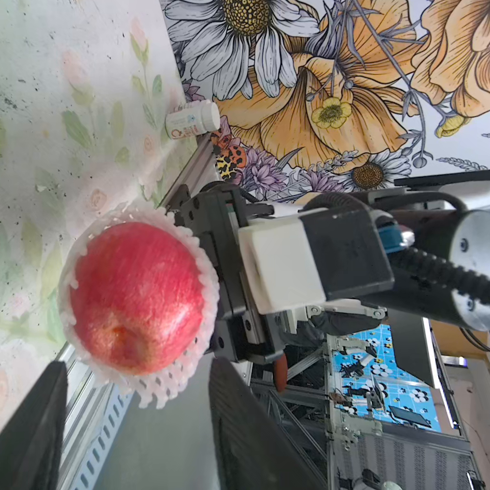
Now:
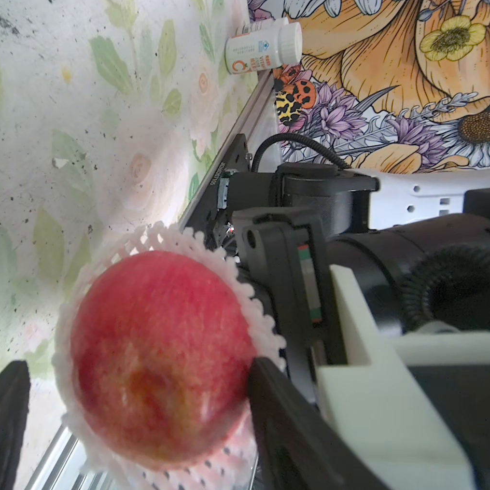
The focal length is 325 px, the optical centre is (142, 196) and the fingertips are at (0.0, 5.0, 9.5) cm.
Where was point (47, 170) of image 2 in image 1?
[32, 192]
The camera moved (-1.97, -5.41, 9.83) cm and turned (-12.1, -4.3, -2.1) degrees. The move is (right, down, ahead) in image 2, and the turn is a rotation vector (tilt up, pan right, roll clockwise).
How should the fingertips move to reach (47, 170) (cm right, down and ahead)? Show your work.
Match in image 1: (32, 192)
Lens distortion: small
Without the rotation = (32, 192) rotated by (12.1, 4.3, 2.1) degrees = (58, 119)
Parallax in y = 119 − 170 = -51 px
Pixels from centre = 119 − 196 = -77 px
Depth = (focal length × move down − pixels from centre × move ahead) / parallax = (325 × (-5.41) − (-77) × 9.83) / (-51) = (-1758.25 − (-756.91)) / (-51) = -1001.34 / (-51) = 19.6 cm
Right of the camera = (x − centre x) × depth / focal length = (47 − 142) × 19.6 / 325 = -5.7 cm
Down from the camera = (y − centre y) × depth / focal length = (170 − 196) × 19.6 / 325 = -1.6 cm
From the fingertips = (right, down, depth) − fingertips = (-5.7, -1.6, 19.6) − (0.0, 5.0, 9.5) = (-5.7, -6.6, 10.1) cm
Between the fingers? no
